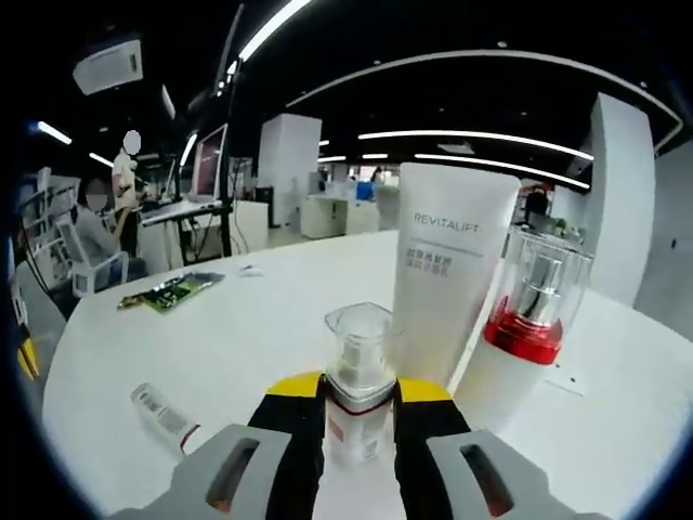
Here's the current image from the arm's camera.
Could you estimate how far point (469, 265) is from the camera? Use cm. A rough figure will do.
roughly 9 centimeters

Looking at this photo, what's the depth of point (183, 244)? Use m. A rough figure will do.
roughly 1.22 meters

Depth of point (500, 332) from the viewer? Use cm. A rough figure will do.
roughly 8 centimeters

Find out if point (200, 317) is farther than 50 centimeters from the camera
no

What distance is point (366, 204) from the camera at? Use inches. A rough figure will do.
roughly 102 inches

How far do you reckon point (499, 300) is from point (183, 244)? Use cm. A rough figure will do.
roughly 171 centimeters

